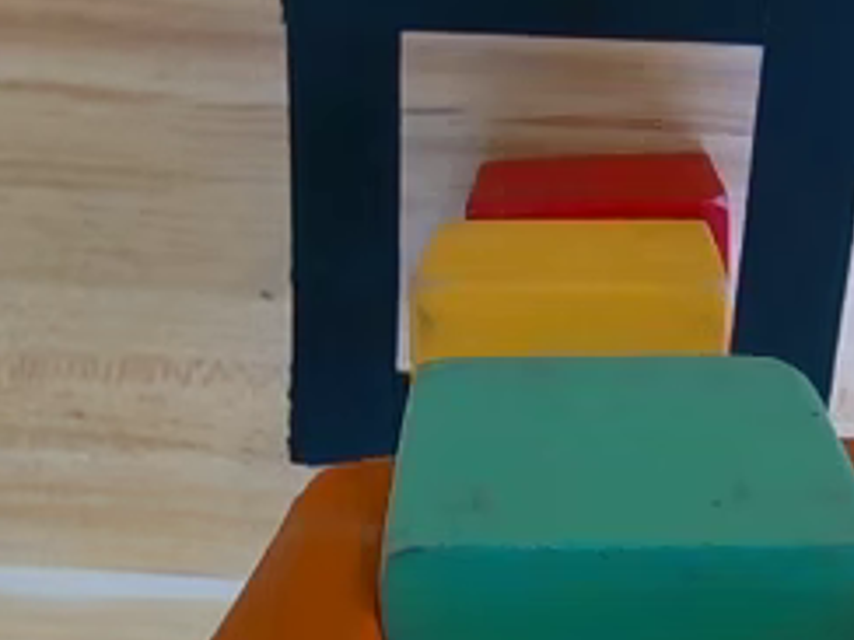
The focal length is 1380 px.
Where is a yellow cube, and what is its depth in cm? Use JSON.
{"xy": [509, 288], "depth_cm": 18.2}
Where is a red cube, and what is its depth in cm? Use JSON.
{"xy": [523, 187], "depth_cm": 22.9}
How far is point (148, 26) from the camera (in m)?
0.239
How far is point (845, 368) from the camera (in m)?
0.258
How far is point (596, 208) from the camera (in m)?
0.217
